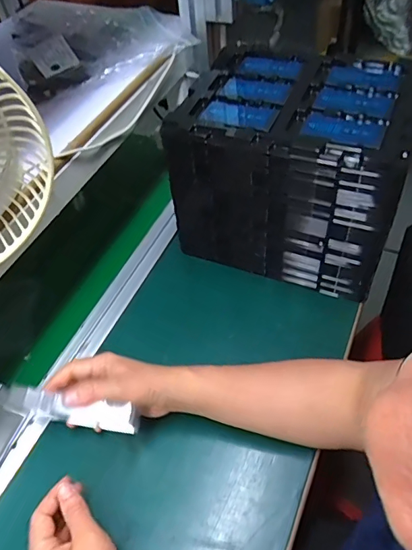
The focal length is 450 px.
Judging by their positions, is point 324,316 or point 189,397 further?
point 324,316

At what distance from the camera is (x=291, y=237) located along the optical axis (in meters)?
0.576

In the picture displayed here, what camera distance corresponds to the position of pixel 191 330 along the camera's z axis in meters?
0.633

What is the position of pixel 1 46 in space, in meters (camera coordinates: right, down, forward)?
(-0.288, -0.321, 0.639)

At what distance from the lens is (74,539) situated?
394 millimetres

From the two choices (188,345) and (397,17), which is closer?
(188,345)

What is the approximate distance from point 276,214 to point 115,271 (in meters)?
0.750

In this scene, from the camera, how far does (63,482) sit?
0.423 meters

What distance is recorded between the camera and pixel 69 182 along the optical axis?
0.519 meters

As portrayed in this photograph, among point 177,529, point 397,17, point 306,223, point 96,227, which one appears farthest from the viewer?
point 397,17

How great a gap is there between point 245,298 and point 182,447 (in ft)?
0.712

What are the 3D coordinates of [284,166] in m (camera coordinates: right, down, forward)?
(0.085, -0.119, 0.496)

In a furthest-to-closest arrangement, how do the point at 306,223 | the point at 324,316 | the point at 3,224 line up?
the point at 324,316 > the point at 306,223 > the point at 3,224

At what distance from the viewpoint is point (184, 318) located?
644 millimetres

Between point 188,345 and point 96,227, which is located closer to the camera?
point 188,345

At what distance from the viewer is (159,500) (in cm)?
47.8

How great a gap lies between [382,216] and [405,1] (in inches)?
92.88

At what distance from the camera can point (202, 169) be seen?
552 mm

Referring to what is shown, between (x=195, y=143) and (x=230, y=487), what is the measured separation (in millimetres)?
381

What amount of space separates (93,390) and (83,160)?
0.847ft

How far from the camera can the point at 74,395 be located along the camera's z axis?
0.442 metres

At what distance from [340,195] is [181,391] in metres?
0.271

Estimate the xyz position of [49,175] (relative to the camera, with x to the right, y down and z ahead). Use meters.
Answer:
(-0.129, -0.082, 0.374)
